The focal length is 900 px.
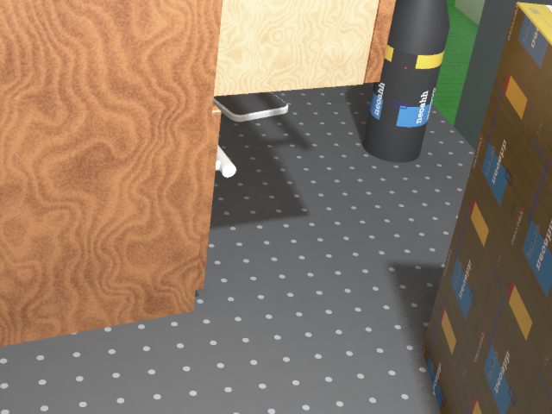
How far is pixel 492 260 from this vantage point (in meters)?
0.526

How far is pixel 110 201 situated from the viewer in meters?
0.580

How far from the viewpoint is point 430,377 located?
2.061 feet

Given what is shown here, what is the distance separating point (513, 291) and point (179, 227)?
233mm

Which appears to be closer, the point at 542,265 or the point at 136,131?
the point at 542,265

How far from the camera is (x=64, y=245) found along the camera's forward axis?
1.911 feet

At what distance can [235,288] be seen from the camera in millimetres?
690

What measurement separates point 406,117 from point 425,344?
29.3 cm

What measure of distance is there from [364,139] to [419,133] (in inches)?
2.28

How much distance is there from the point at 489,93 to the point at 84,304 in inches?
27.55

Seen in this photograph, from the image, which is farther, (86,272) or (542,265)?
(86,272)

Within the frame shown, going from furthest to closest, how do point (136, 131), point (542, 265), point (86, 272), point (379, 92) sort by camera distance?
point (379, 92) > point (86, 272) > point (136, 131) > point (542, 265)

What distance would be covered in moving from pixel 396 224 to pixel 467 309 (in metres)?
0.240

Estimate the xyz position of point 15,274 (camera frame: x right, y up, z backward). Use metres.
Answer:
(-0.167, -0.044, -0.579)

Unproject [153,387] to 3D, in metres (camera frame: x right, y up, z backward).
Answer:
(-0.080, -0.118, -0.589)

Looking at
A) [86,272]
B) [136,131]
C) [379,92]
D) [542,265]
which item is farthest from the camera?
[379,92]

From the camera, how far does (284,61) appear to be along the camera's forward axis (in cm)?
59.5

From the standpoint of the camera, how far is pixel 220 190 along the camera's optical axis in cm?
81.2

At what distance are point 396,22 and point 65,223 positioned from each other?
1.317 feet

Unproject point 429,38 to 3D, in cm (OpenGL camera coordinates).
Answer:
(14.1, 15.6, -83.1)

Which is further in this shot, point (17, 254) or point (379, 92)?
point (379, 92)

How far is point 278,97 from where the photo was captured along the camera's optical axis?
99.6cm

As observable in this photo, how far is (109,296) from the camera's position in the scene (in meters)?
0.620
